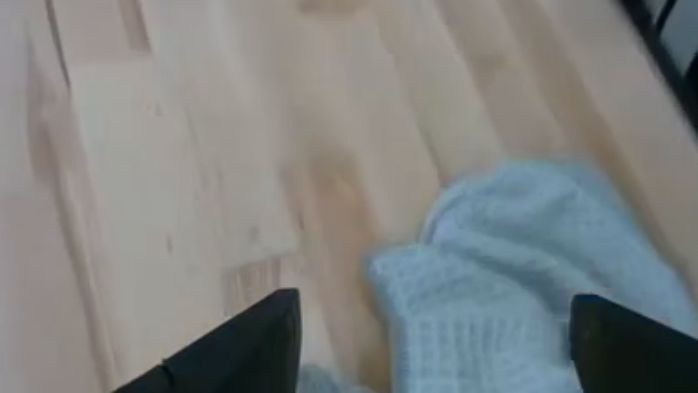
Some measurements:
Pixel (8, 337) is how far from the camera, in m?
roughly 0.255 m
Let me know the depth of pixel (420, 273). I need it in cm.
roughly 27.7 cm
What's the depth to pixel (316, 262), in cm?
roughly 29.5 cm
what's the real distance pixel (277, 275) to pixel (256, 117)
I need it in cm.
roughly 8.9 cm
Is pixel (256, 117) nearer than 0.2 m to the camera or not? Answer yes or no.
no
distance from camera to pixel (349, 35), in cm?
roughly 35.6 cm
